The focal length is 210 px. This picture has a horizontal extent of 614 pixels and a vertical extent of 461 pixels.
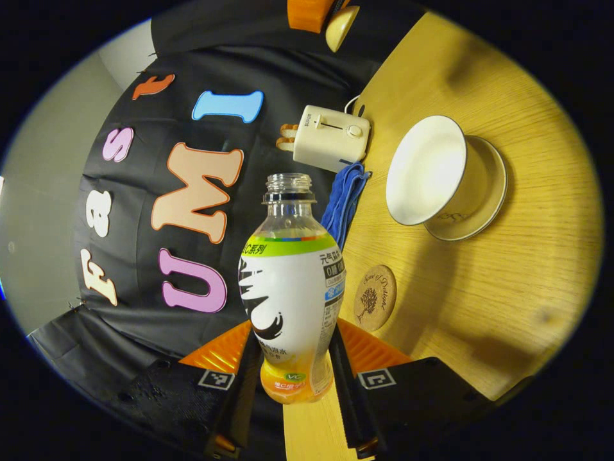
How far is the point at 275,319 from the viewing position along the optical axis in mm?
90

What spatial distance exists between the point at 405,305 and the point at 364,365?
0.104m

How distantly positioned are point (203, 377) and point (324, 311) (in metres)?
0.068

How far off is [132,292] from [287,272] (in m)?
0.929

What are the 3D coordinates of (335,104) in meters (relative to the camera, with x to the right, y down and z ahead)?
(0.109, -0.503, 0.597)

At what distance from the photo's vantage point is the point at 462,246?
115mm

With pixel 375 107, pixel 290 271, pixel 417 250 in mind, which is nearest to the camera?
pixel 290 271

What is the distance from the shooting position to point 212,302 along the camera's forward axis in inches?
26.22

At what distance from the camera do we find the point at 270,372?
10.1cm

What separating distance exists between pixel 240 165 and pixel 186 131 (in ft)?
0.948

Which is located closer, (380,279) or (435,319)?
(435,319)

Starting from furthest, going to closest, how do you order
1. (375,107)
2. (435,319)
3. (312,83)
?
(312,83), (375,107), (435,319)

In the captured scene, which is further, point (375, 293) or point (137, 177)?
point (137, 177)

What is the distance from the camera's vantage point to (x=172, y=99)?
0.545m

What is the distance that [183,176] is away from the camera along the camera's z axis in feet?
1.983

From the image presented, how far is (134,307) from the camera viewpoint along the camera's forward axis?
1.932ft

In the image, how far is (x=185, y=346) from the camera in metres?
0.599

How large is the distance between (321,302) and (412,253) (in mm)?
128

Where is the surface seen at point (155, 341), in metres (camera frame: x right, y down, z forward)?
(-0.641, 0.542, 0.574)

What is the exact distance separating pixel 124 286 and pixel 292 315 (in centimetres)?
95.8

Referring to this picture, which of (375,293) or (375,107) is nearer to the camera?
(375,293)

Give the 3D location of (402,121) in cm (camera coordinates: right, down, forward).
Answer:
(15.4, -19.7, 25.8)

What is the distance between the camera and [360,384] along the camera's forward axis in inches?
2.26
